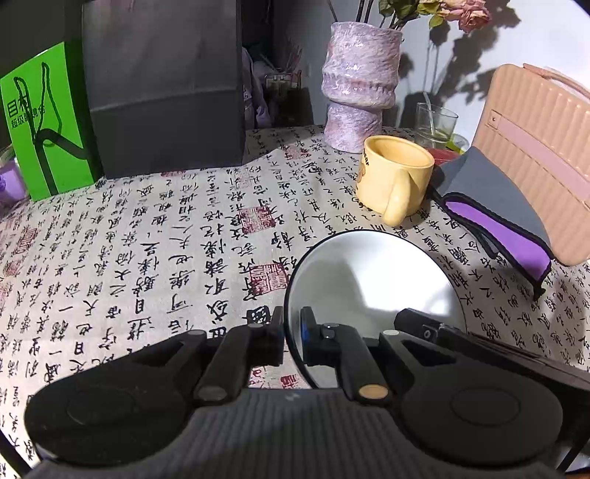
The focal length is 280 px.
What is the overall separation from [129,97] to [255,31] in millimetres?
2886

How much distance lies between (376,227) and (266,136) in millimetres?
339

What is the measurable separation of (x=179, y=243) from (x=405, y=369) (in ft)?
0.95

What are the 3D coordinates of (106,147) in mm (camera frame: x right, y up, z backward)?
(-330, 173, -380)

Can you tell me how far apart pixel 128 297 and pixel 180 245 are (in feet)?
0.29

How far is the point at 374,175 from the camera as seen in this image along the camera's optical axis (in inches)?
13.06

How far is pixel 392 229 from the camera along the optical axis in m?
0.34

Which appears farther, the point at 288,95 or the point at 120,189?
the point at 288,95

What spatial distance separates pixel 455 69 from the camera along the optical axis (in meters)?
0.55

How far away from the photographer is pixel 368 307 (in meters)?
0.20

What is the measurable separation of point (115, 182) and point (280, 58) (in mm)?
2448

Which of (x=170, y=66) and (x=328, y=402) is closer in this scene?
(x=328, y=402)

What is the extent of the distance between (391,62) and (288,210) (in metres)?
0.33

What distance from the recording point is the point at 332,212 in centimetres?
35.8

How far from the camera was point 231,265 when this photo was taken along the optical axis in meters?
0.28

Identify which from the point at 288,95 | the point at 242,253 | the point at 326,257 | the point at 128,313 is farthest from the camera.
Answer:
the point at 288,95

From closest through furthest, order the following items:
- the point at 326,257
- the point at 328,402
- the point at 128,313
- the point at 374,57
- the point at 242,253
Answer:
1. the point at 328,402
2. the point at 326,257
3. the point at 128,313
4. the point at 242,253
5. the point at 374,57

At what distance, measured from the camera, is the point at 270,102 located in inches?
70.08

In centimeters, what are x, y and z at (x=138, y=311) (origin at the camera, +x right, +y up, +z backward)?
(-15.2, -6.5, -23.4)

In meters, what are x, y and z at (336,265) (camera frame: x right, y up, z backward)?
(0.029, -0.013, -0.185)

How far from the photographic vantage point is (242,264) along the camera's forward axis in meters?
0.28

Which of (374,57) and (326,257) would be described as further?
(374,57)

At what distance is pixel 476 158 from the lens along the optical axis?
35.7 cm
